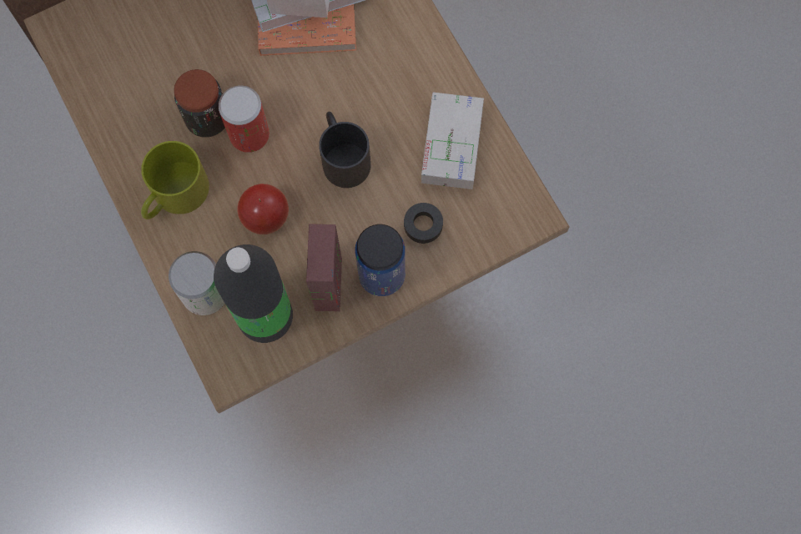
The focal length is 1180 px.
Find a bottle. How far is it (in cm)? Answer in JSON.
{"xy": [254, 293], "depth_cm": 159.7}
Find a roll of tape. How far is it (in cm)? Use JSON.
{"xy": [426, 212], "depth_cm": 187.3}
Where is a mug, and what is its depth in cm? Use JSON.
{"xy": [345, 153], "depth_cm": 191.8}
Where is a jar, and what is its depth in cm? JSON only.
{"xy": [380, 259], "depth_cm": 171.1}
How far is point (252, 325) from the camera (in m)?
1.725
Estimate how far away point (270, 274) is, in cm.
160.9
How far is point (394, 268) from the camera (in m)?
1.726
